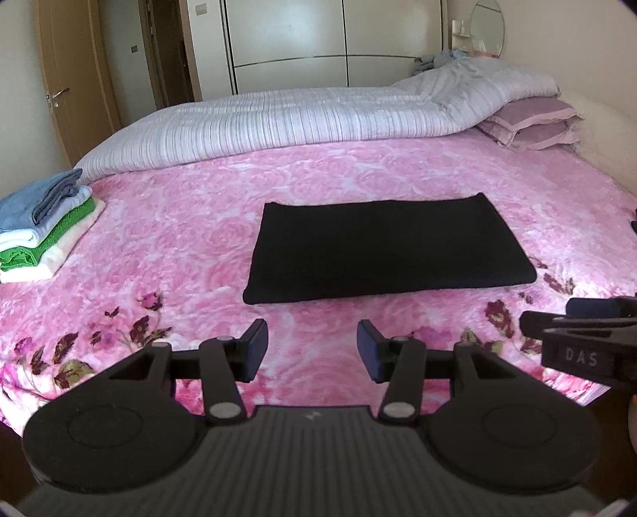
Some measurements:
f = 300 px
How far back from the lens is point 311,226? A rough figure will do.

50 centimetres.

Measured from the camera, is point 100,352 farther than point 267,60?

No.

how far away is point 286,267 from the camera in this shot
A rough figure will do.

42 centimetres.

What's the camera's distance to point 119,311? A rough figure will do.

38 centimetres.

What is the distance between the camera and point 449,46? A rough figure will do.

174 centimetres.

At what distance from the camera does point 94,274 appear? A rough figure will do.

46 centimetres.

